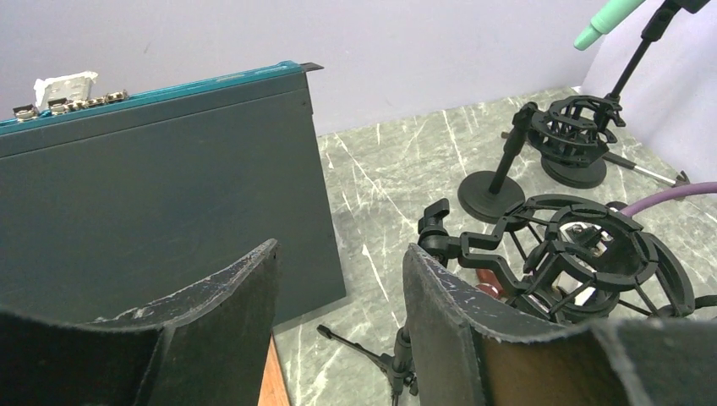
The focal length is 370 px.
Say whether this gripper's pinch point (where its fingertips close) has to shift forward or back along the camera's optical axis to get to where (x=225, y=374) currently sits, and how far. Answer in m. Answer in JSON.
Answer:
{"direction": "back", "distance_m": 0.065}

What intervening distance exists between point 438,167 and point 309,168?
352mm

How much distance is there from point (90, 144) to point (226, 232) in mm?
137

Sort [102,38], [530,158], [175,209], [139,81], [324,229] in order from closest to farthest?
[175,209] < [324,229] < [102,38] < [139,81] < [530,158]

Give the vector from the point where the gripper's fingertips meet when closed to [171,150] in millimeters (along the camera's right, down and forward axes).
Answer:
(-156, -65, 166)

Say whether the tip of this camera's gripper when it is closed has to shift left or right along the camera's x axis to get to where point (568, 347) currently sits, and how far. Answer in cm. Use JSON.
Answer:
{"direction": "right", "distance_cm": 2.9}

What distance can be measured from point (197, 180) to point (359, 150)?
1.311ft

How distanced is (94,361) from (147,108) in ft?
0.982

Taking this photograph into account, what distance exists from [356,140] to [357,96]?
0.277 ft

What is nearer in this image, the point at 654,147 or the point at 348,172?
the point at 348,172

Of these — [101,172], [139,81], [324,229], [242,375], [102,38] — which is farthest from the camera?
[139,81]

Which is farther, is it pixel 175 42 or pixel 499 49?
pixel 499 49

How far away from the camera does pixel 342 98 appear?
68.9cm

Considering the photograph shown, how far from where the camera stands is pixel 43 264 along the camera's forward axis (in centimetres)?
31.2

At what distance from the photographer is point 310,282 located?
17.47 inches

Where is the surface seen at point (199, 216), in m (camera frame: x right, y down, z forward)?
(-0.153, 0.011, 0.351)

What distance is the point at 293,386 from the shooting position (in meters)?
0.429

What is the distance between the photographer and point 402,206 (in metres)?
0.607

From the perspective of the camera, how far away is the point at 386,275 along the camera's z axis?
0.526 m

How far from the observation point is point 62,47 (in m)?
0.493

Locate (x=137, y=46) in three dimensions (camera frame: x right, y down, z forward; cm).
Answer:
(-31.7, -22.9, 52.0)

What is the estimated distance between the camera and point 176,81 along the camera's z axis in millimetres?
572

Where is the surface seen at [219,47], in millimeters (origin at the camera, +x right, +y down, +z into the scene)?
(-212, -242, 557)

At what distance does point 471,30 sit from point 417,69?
118 millimetres

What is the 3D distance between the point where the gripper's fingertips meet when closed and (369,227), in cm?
43.3

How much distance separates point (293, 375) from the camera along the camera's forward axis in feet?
1.435

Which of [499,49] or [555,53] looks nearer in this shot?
[499,49]
